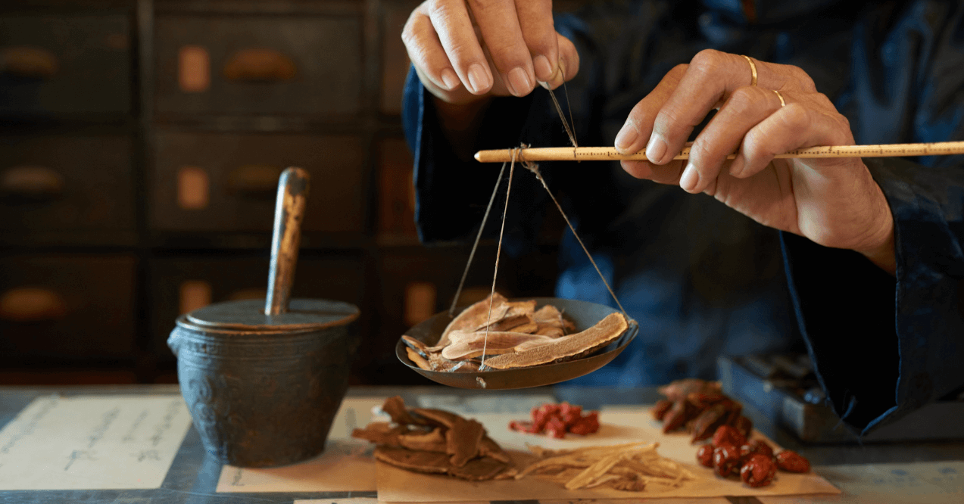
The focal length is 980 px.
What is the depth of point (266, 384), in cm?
61.2
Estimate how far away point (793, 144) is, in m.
0.534
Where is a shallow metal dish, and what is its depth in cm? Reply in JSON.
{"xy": [522, 373], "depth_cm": 50.6}
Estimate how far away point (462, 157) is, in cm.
76.5
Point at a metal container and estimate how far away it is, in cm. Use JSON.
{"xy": [266, 359], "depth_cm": 60.8}
